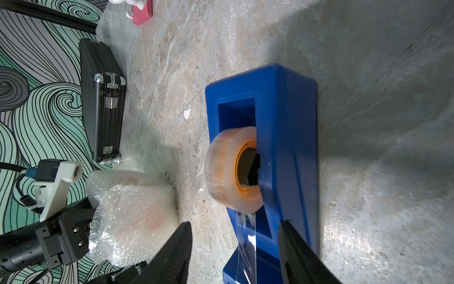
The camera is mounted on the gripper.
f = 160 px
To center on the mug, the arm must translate left.
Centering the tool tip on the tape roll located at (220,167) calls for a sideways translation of 6 mm to the left.
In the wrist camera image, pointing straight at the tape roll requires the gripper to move up.
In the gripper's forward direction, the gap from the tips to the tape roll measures 9 mm.
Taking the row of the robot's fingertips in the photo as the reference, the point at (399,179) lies above it.
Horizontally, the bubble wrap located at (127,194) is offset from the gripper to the left.
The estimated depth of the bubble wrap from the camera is 211 mm.
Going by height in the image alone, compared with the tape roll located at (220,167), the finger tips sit lower.
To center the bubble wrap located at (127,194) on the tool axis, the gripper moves 137 mm to the left and 65 mm down.
